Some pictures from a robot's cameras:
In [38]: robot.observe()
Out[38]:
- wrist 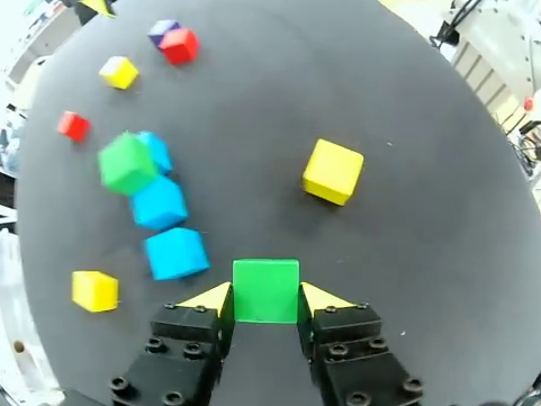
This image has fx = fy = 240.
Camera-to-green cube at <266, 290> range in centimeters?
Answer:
10.0 cm
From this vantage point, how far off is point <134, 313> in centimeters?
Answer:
17.2 cm
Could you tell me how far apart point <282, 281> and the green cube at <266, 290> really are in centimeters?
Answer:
0.9 cm
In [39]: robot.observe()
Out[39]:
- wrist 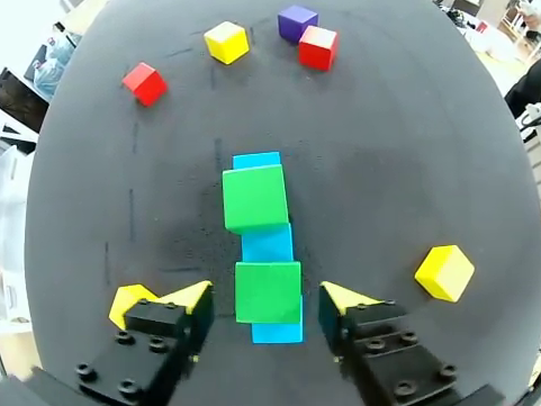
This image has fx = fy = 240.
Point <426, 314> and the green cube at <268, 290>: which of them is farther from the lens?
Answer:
point <426, 314>
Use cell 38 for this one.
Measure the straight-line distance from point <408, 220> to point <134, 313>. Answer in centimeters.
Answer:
24.4 cm
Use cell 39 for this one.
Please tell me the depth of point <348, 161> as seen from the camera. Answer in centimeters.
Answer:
17.6 cm
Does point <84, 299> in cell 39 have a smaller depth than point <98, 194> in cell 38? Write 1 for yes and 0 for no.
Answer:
1
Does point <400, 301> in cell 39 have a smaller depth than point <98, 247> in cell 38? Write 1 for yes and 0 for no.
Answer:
1
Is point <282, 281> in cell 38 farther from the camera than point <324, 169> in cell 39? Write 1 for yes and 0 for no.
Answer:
0
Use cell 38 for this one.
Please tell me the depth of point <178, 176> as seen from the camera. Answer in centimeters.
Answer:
19.3 cm
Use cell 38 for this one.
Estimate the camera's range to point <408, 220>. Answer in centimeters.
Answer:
15.9 cm
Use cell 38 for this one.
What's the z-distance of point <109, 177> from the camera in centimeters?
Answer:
13.4 cm
